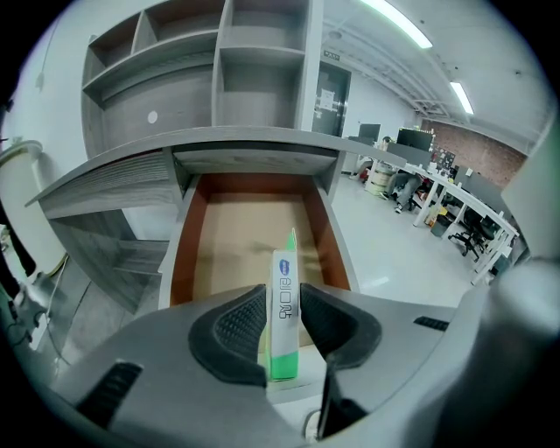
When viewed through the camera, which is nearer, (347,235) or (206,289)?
(206,289)

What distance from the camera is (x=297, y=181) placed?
9.35 inches

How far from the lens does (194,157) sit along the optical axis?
14.2cm

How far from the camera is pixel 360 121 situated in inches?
100.59

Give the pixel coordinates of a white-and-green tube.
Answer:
[284, 268]

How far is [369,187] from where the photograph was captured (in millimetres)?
2323

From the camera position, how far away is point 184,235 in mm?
133

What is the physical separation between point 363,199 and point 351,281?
2343 mm

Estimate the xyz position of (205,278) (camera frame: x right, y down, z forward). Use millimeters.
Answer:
(-100, 76, 153)

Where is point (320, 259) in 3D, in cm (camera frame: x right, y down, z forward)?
(5.8, 5.5, 18.3)

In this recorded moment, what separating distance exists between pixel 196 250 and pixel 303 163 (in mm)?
197

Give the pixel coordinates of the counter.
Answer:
(255, 138)

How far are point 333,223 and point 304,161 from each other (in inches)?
3.73

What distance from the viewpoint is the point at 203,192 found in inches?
7.61

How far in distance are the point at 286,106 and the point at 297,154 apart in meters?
0.417

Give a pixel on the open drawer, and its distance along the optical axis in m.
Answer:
[234, 232], 0.196 m

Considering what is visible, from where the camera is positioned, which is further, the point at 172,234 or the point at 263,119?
the point at 263,119

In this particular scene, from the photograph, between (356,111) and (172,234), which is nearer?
(172,234)

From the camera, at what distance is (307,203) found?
0.229 m

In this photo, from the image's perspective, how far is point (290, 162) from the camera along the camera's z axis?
178mm
